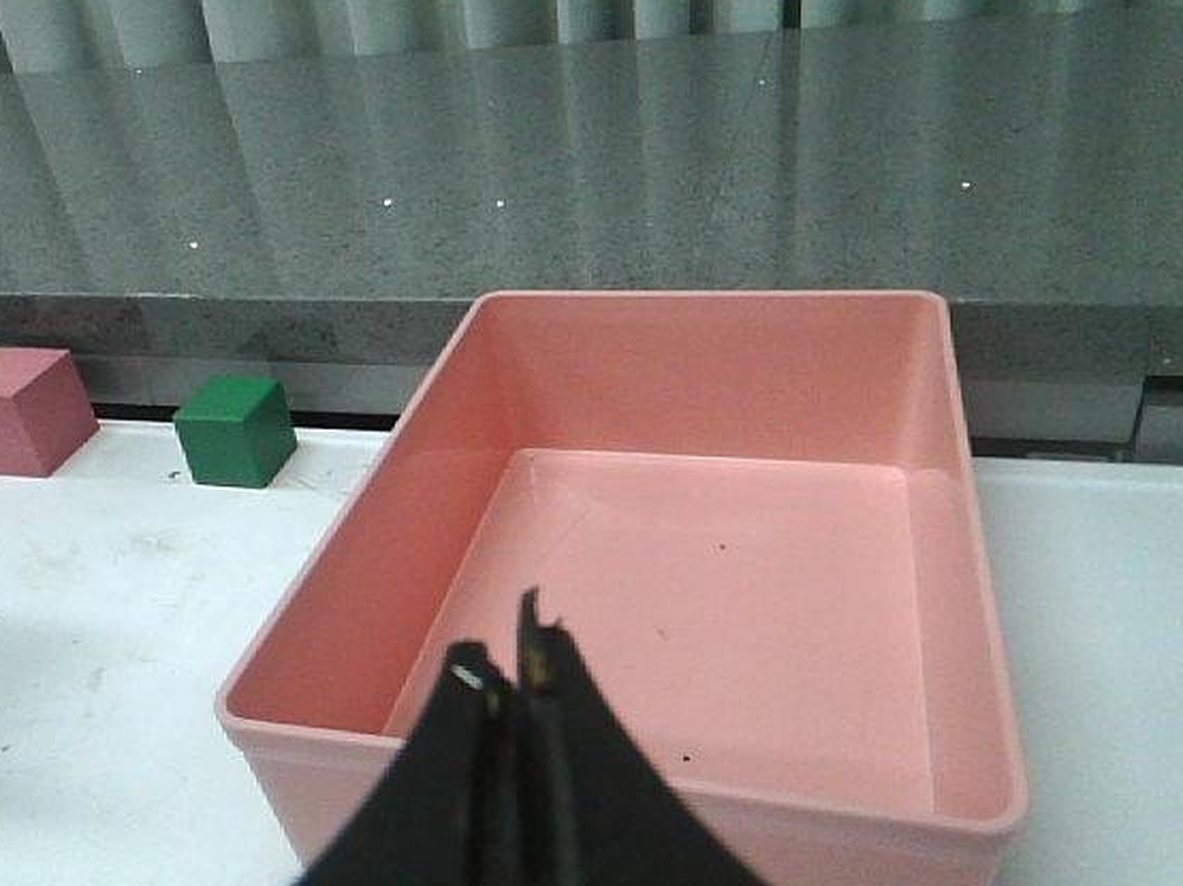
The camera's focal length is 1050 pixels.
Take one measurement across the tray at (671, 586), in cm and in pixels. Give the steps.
True size: about 24.4 cm
Edge pixels: (261, 629), (1000, 629)
Size in the image = 1000 - 261 = 739 px
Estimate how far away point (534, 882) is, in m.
0.098
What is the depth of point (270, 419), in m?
0.633
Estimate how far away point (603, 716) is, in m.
0.094
